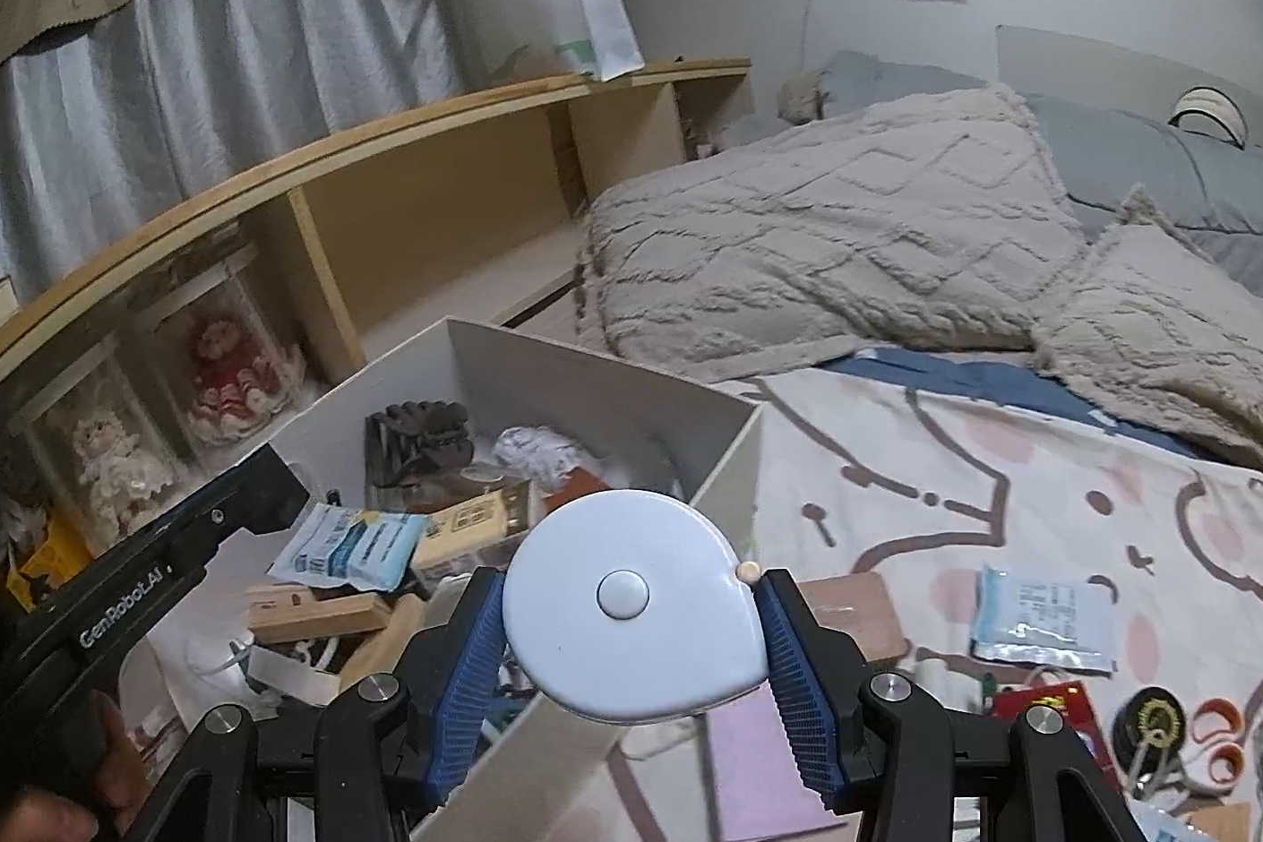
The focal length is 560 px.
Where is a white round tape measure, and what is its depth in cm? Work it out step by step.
Position in the image: (629, 630)
Endpoints: (510, 646), (736, 574)
Size in pixels = √((736 - 510)² + (646 - 574)²) = 237 px
Real size ≈ 4.9 cm
Depth = focal length × real size / size in pixels = 560 × 4.9 / 237 = 11.6 cm
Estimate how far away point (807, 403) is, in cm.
46.8
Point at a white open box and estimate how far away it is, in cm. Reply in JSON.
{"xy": [612, 387], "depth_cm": 34.7}
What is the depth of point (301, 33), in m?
0.572
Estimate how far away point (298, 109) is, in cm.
62.5
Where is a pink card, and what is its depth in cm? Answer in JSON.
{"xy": [764, 763], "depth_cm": 22.3}
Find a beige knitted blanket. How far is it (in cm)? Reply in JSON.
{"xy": [854, 244], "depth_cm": 52.7}
